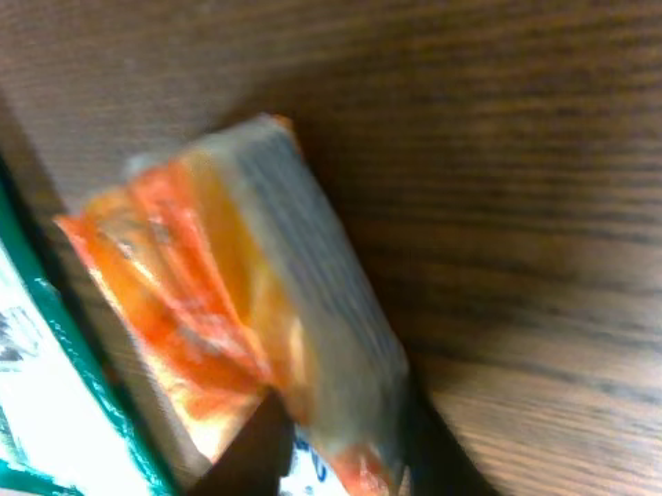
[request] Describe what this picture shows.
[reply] A blurry close-up shows a shiny orange packet with a greyish strip along one side on a brown wooden surface, with dark gripper tips at the bottom and a white item with a green edge at the left.
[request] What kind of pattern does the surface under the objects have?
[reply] It has a streaky wood-grain pattern.
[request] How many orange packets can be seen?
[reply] There is one orange packet.
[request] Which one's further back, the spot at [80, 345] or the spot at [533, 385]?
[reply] spot at [80, 345]
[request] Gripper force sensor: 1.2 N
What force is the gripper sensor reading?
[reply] 1.2 N
